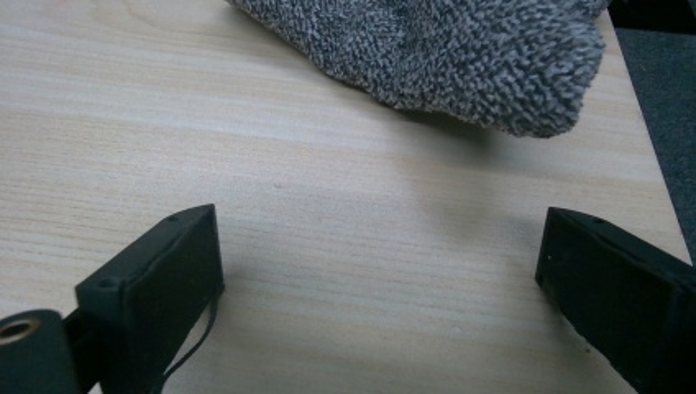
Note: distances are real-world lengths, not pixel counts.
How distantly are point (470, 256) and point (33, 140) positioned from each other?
0.497ft

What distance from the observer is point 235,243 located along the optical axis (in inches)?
4.16

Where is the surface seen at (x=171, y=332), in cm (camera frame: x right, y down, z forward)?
(-3.0, 2.3, 6.0)

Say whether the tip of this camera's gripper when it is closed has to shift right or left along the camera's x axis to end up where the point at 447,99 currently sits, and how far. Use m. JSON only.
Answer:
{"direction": "right", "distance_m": 0.020}

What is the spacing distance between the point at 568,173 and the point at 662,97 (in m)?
1.199

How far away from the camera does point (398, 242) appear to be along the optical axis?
0.107 metres

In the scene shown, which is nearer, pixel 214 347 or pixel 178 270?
pixel 178 270

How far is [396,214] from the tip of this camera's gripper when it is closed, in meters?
0.007

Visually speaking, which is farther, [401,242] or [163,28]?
[163,28]

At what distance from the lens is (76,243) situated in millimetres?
105

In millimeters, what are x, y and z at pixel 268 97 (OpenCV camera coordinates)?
(-29, -37, 132)

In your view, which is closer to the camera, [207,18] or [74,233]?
[74,233]

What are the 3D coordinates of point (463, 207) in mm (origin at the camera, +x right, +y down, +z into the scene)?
(37, 3, 112)

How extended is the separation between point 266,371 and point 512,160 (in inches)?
3.97

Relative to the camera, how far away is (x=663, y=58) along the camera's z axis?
1.051 meters

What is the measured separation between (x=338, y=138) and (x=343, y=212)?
0.028 meters

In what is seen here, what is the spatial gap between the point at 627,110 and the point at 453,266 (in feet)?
0.317

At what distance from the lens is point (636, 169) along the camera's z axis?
12.1 centimetres

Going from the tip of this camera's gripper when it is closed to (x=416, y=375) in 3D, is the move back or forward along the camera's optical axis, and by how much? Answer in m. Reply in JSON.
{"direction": "back", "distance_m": 0.023}

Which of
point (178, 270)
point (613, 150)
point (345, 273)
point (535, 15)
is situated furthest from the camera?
point (613, 150)

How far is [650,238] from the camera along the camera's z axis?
109mm

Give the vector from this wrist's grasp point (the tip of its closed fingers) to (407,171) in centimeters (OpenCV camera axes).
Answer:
(1.1, -1.7, 0.6)

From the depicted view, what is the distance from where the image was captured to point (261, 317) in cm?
9.6

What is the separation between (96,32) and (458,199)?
0.163 metres

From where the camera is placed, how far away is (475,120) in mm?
99

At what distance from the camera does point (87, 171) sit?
11.7 cm

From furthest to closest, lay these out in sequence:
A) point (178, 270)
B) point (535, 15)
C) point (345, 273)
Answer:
1. point (345, 273)
2. point (535, 15)
3. point (178, 270)
